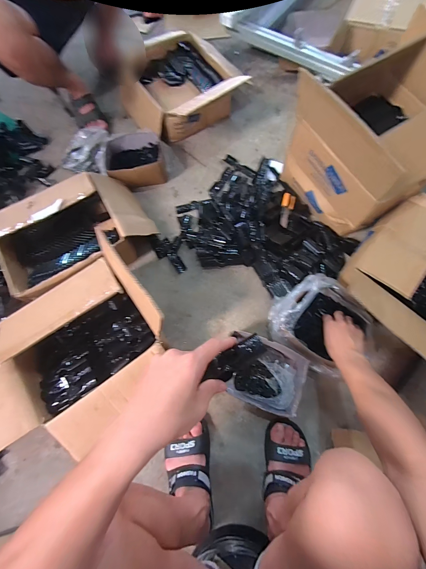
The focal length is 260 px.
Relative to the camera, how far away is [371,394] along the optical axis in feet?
1.428

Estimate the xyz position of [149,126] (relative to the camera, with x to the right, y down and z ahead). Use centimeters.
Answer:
(-23.0, -57.5, 93.4)

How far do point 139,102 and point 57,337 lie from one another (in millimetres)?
849

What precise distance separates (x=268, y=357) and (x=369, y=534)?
1.438 feet

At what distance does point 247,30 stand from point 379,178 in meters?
0.854

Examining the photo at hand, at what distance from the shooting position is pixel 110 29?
3.305 ft

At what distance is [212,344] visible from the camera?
0.313m

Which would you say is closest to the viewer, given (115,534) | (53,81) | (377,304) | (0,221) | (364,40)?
(115,534)

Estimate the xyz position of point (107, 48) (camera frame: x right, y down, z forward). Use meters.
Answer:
(-0.427, -0.955, 1.031)

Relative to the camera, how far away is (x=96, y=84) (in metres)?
1.068

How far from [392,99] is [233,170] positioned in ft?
1.564

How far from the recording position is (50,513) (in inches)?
9.14

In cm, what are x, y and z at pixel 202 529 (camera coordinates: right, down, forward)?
(-2.2, 47.9, 51.3)

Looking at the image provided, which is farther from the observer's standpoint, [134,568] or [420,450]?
[420,450]

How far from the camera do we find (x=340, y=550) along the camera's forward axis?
10.76 inches

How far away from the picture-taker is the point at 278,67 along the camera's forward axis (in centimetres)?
103.9

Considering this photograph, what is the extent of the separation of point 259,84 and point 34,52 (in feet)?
2.571

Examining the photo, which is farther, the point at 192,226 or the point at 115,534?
the point at 192,226

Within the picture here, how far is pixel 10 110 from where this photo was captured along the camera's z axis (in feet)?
3.645

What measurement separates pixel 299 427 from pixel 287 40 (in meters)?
1.250

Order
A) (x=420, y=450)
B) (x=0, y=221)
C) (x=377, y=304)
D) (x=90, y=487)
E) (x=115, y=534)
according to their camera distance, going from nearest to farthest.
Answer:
1. (x=90, y=487)
2. (x=115, y=534)
3. (x=420, y=450)
4. (x=377, y=304)
5. (x=0, y=221)

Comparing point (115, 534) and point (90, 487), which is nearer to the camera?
point (90, 487)

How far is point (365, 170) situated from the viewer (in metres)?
0.559
